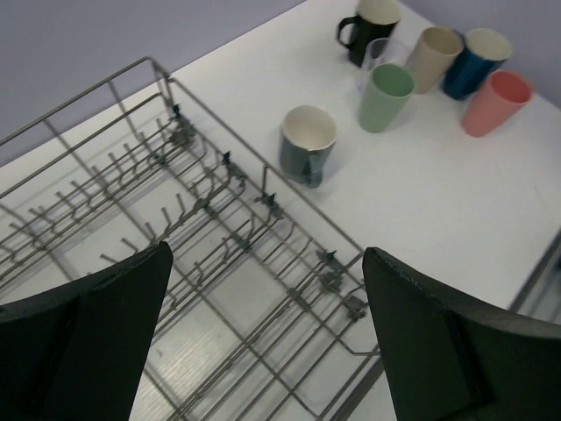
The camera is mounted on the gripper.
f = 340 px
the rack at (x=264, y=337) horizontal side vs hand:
Left.
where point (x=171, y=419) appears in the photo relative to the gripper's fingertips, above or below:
Below.
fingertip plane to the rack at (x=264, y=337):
8.3 cm.
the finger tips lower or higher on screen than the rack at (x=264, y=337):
Higher.
